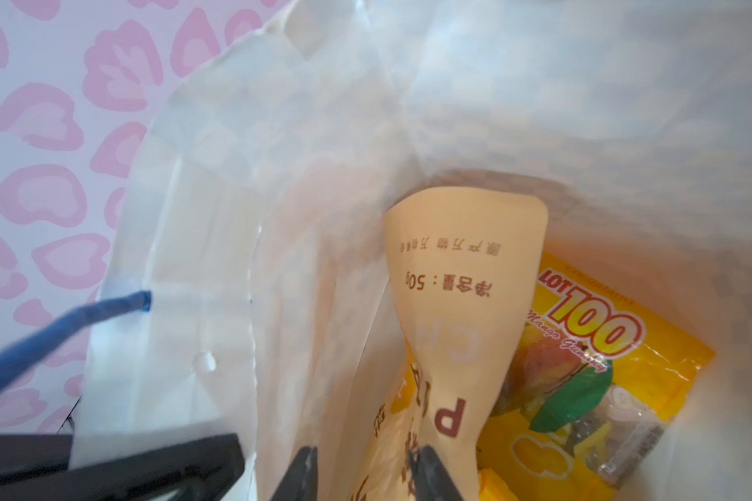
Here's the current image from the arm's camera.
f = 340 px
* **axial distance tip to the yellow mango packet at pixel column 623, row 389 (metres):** 0.10
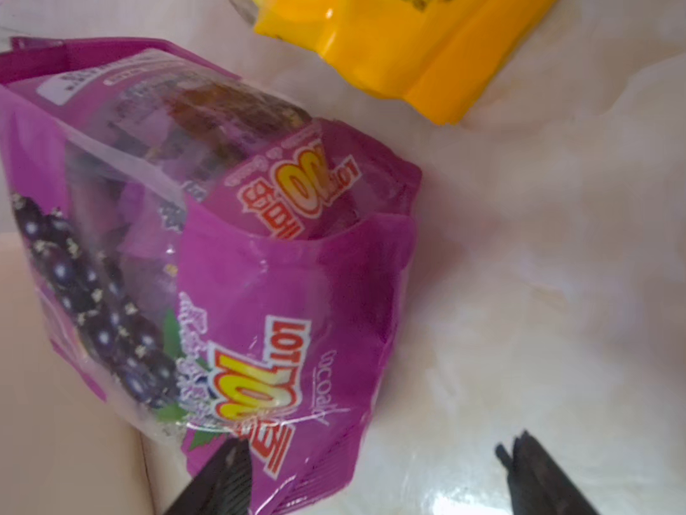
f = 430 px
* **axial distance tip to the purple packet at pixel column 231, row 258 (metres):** 0.03
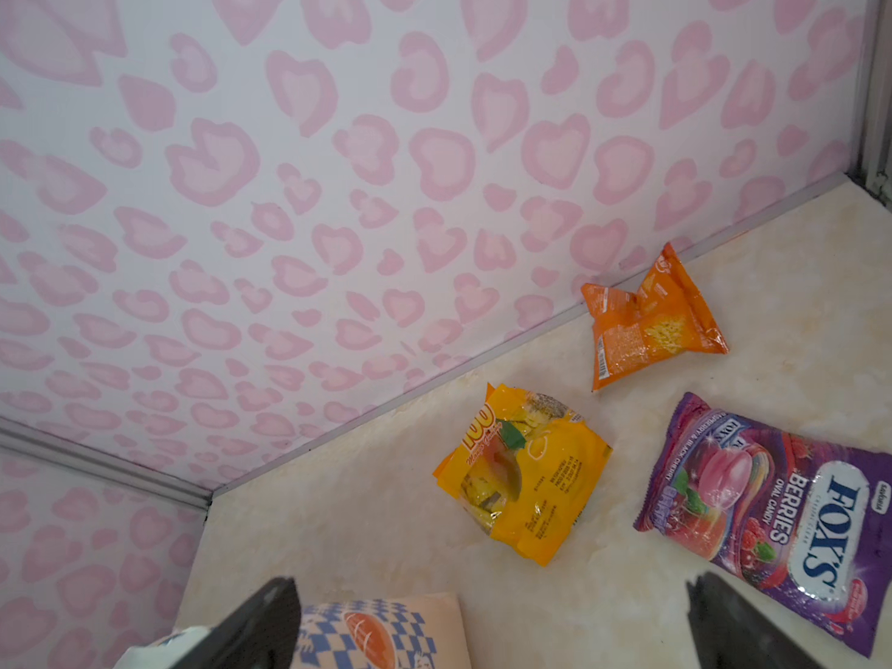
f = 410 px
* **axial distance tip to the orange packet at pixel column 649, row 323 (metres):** 0.34
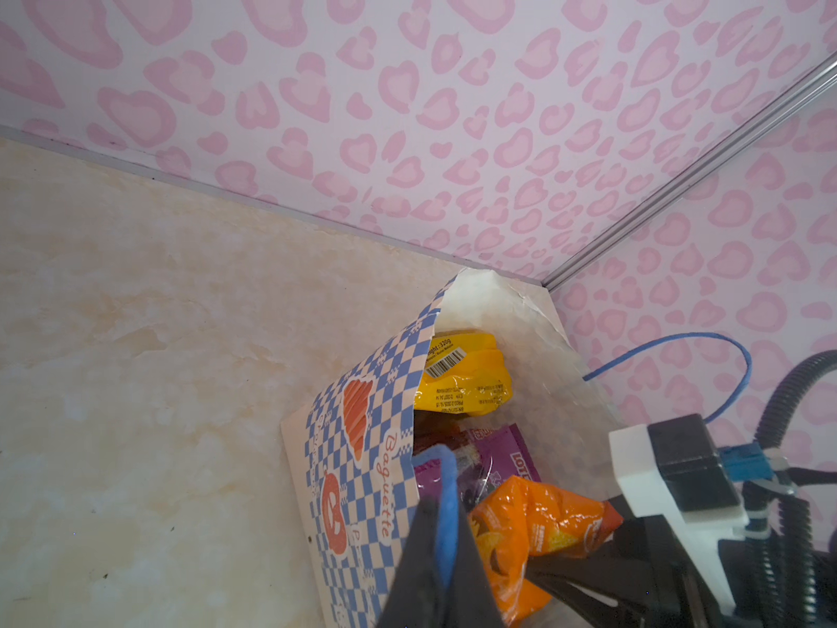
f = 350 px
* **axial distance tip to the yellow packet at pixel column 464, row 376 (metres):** 0.20
